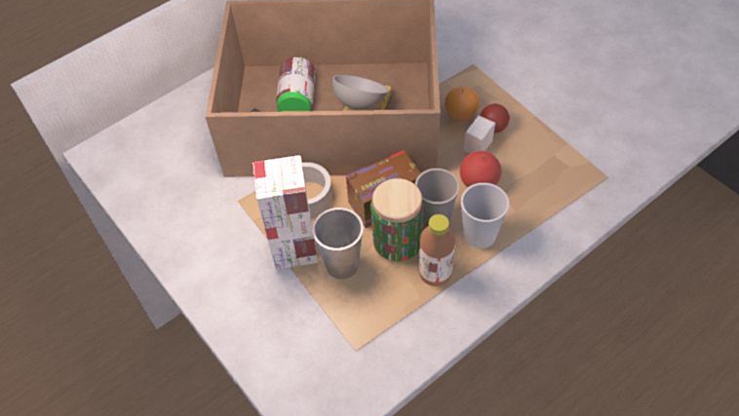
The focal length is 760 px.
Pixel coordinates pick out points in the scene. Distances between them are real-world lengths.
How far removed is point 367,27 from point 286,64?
176 mm

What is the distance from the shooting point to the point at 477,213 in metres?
1.330

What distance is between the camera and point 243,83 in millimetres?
1567

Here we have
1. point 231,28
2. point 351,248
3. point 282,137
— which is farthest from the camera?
point 231,28

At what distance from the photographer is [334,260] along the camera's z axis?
1231 millimetres

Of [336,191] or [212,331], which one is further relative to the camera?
[336,191]

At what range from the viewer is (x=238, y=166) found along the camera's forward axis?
1.403 meters

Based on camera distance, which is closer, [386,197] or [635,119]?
[386,197]

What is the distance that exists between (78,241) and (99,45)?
1.112 meters

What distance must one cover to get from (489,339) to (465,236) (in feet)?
3.009

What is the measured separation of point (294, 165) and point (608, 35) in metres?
0.820

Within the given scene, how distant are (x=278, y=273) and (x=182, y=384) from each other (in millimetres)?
957

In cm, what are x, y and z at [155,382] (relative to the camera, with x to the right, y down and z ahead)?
(-60.0, 48.9, 211.5)

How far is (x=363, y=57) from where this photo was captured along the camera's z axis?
5.158 feet

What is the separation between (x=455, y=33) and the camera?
64.49 inches

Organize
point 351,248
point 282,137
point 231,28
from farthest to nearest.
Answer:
point 231,28 → point 282,137 → point 351,248

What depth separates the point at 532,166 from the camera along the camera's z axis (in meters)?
1.421

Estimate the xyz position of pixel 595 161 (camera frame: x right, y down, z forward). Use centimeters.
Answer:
(42.0, -8.7, 142.6)

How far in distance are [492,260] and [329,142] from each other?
0.352 m

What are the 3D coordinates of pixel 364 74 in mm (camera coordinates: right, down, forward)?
(-11, -276, 1569)

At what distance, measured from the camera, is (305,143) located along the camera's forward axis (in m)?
1.347

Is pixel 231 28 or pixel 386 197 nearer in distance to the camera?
pixel 386 197

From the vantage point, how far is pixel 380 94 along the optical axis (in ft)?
4.642
